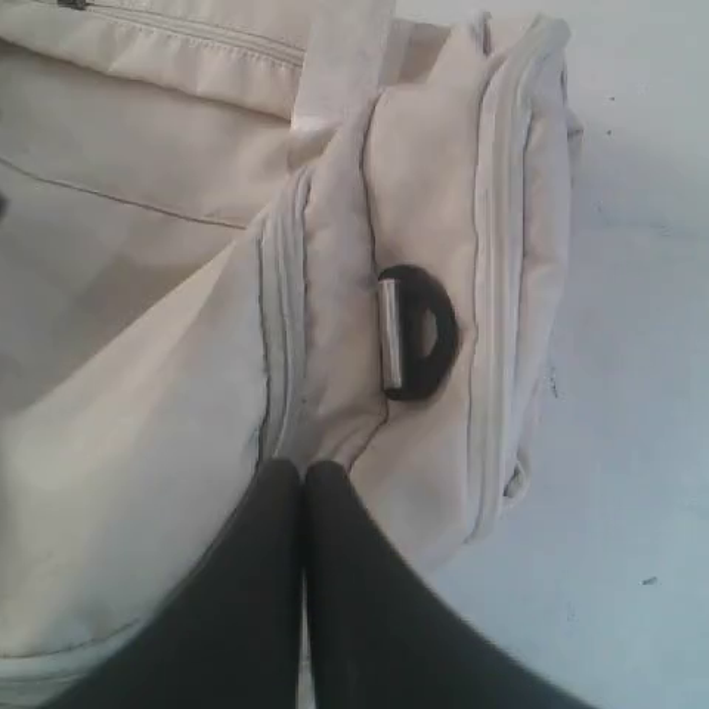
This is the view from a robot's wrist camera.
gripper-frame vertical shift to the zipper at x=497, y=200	Up: 3 centimetres.
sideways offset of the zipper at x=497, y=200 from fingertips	Right: 6 centimetres.
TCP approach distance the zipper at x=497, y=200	13 centimetres.
